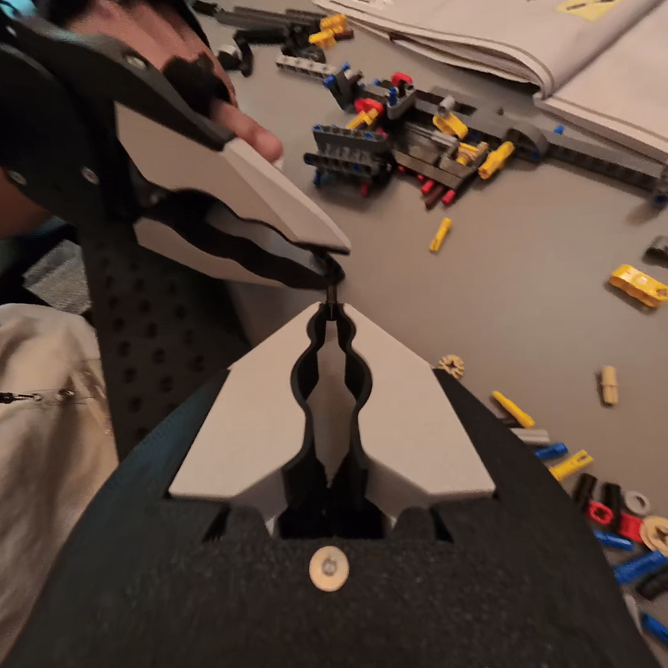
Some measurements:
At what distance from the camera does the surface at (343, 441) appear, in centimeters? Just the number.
17.5
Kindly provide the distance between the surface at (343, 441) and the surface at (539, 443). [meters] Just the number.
0.091
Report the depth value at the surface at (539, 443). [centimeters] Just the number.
14.2
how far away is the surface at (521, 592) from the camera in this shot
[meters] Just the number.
0.046
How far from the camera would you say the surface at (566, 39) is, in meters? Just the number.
0.196
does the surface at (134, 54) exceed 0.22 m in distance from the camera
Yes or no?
no
